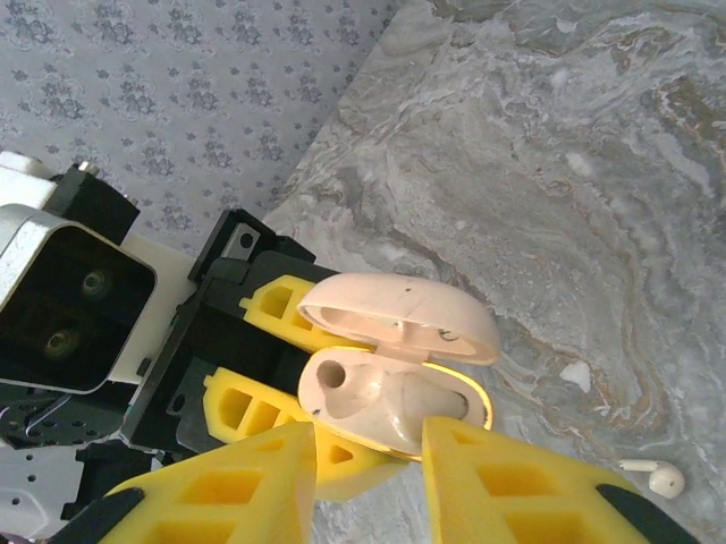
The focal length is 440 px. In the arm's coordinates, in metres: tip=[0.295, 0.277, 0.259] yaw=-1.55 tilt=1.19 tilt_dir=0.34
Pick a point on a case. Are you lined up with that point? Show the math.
Case: pixel (374, 396)
Where the gripper would land if it went straight down: (397, 449)
Offset right in the picture ≈ -0.005 m
Offset up in the picture ≈ 0.014 m
Picture right, in the arm's axes = (cos(yaw), sin(yaw)) = (cos(-1.55), sin(-1.55)) = (0.021, -1.000)
Picture up, in the arm's axes = (-sin(yaw), cos(yaw)) = (1.000, 0.021)
Move = offset right × picture right + offset up × picture up = -0.005 × (0.021, -1.000) + 0.014 × (1.000, 0.021) = (0.014, 0.005) m
Target = tip + move = (0.295, 0.277) + (0.014, 0.005) = (0.309, 0.282) m
Length of the move = √(0.014² + 0.005²) = 0.015 m
Lined up (within 0.02 m)? 0.015 < 0.02, so yes
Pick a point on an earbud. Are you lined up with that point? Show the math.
Earbud: pixel (666, 481)
Where the gripper would land if it went straight down: (397, 449)
Offset right in the picture ≈ 0.023 m
Offset up in the picture ≈ 0.023 m (measured parallel to the ground, though from here the point appears below the landing spot)
Picture right, in the arm's axes = (cos(yaw), sin(yaw)) = (cos(-1.55), sin(-1.55)) = (0.021, -1.000)
Picture up, in the arm's axes = (-sin(yaw), cos(yaw)) = (1.000, 0.021)
Move = offset right × picture right + offset up × picture up = 0.023 × (0.021, -1.000) + 0.023 × (1.000, 0.021) = (0.023, -0.023) m
Target = tip + move = (0.295, 0.277) + (0.023, -0.023) = (0.318, 0.254) m
Length of the move = √(0.023² + (-0.023)²) = 0.033 m
Lined up (within 0.02 m)? 0.033 ≥ 0.02, so no
